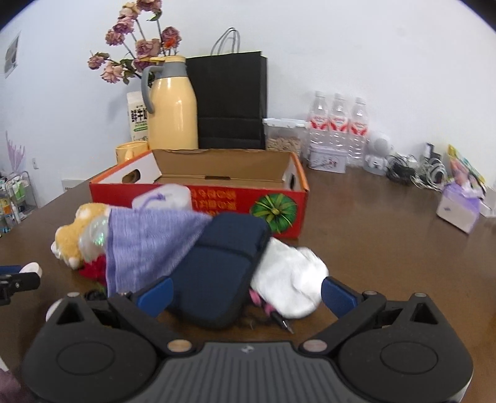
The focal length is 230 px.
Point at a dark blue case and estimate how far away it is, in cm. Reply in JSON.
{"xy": [220, 273], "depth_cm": 19.1}
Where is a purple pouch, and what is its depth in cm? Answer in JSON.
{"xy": [149, 245], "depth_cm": 19.0}
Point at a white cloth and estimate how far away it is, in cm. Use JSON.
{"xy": [291, 279], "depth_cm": 19.9}
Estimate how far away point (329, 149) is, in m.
0.57
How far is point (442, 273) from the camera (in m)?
0.24
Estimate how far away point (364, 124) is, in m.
0.58
